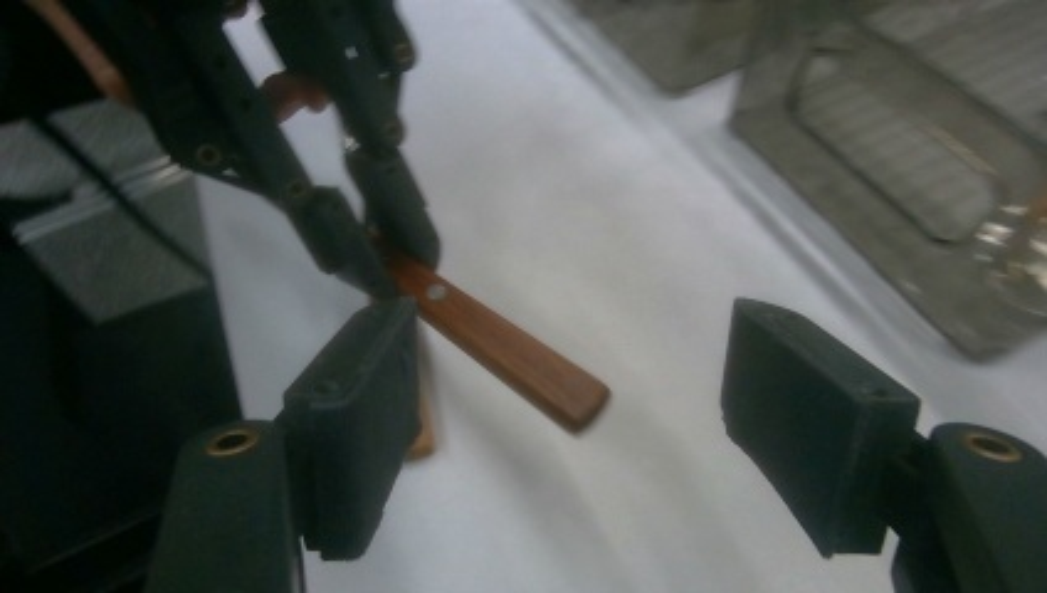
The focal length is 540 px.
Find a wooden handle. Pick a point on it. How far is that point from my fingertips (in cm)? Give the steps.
Where the fingertips would meet: at (565, 328), depth: about 11.2 cm
Wooden handle: at (564, 391), depth: about 14.6 cm
Forward = object depth - fingertip depth = 14.6 - 11.2 = 3.4 cm
Right of the fingertips: about 0.2 cm
Down from the fingertips: about 1.9 cm
Distance = sqrt(forward^2 + right^2 + down^2) = sqrt(3.4^2 + 0.2^2 + 1.9^2) = 3.9 cm
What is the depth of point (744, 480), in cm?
17.6
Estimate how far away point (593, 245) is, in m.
0.229
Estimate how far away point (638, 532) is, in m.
0.170
